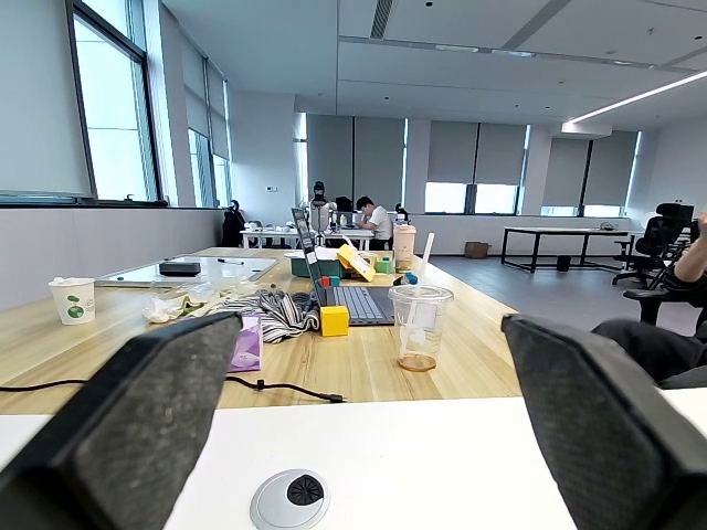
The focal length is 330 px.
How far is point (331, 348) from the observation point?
570mm

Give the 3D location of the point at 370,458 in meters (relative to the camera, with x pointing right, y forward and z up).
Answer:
(0.007, 0.305, -0.155)

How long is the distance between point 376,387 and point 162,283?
0.73 m

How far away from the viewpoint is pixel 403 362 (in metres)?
0.51

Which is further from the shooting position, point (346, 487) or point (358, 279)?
point (358, 279)

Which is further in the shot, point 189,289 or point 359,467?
point 189,289

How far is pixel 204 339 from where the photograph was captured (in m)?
0.08

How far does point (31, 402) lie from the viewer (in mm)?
377

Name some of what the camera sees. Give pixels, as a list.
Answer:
- round cable grommet [289, 500]

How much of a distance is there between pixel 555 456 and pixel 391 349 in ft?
1.66

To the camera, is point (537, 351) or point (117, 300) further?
point (117, 300)

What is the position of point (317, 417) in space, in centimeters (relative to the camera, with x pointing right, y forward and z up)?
(-4.8, 35.7, -13.8)

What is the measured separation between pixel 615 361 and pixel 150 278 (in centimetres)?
108.4

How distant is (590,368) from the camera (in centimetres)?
6.1

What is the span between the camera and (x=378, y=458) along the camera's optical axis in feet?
1.00

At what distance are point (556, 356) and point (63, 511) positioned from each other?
0.09 meters

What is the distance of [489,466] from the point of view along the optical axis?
30.0 cm

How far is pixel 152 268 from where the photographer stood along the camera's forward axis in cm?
108.4
